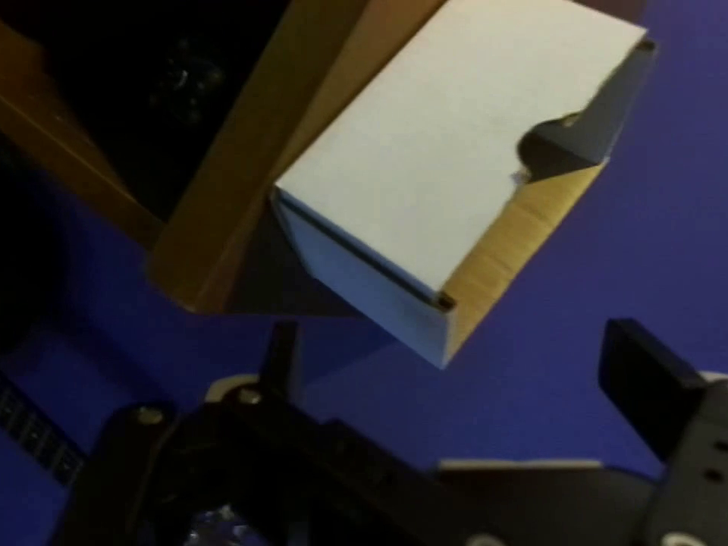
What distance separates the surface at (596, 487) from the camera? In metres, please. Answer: 0.091
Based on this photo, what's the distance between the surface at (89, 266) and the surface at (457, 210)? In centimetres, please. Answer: 70.9
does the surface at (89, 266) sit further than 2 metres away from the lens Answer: no
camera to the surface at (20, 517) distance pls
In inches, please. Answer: 30.9
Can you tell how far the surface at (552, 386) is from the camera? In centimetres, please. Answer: 51.7
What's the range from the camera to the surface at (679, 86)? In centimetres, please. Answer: 50.5
